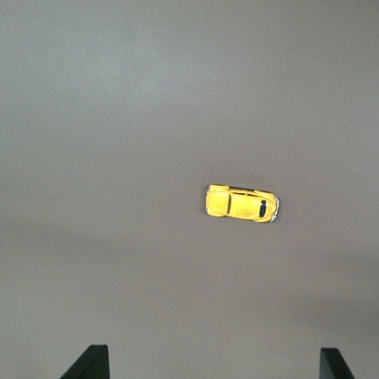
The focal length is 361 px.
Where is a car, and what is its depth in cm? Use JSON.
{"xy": [240, 203], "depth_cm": 52.1}
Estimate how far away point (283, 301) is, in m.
0.585
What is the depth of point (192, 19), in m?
0.507
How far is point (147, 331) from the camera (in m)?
0.615
